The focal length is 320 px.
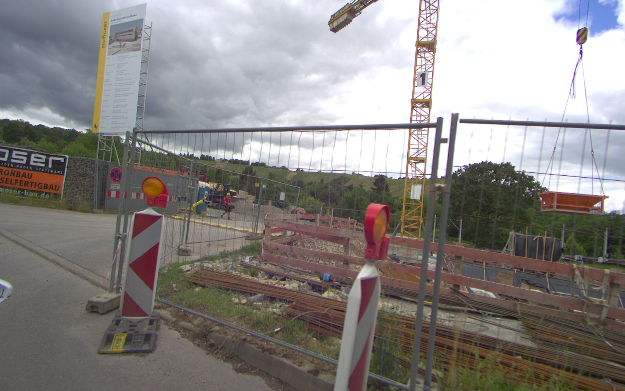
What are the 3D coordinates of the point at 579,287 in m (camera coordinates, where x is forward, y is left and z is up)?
(4.59, -3.79, -1.14)

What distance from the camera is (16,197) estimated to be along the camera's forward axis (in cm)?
1148

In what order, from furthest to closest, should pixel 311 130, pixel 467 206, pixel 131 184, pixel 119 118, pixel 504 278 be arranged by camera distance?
pixel 504 278
pixel 119 118
pixel 131 184
pixel 311 130
pixel 467 206

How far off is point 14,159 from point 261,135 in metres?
13.9

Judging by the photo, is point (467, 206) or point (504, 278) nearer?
point (467, 206)

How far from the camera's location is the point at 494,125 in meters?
2.00

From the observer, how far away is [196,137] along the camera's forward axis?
321cm

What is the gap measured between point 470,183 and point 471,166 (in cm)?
12

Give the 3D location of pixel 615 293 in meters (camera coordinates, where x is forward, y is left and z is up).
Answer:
(4.62, -4.33, -1.23)

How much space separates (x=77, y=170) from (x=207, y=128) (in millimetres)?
12035

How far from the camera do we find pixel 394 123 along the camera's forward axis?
7.39 ft

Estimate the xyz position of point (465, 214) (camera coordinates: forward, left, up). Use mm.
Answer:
(2068, -979, -65)

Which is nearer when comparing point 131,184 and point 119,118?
point 131,184

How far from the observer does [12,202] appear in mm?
11084

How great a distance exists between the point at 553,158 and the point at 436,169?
2205cm

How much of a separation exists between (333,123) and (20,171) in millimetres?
14634

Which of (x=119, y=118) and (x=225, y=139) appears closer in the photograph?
(x=225, y=139)

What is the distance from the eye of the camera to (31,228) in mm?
7460

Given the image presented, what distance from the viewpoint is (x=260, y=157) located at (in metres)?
2.81

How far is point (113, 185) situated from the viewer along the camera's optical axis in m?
12.7

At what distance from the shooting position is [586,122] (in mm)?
1763

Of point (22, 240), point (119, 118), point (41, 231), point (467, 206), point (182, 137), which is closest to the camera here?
point (467, 206)

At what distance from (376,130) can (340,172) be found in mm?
414
